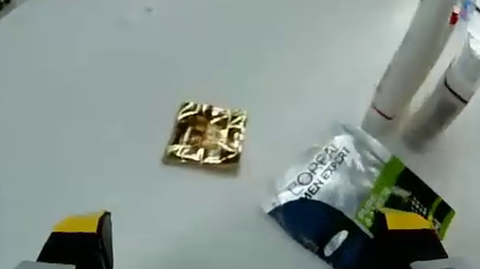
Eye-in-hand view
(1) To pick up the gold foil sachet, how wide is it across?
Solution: 6.1 centimetres
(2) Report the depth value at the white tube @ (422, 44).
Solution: 11.6 centimetres
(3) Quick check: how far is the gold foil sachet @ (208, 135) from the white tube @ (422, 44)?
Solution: 18.0 centimetres
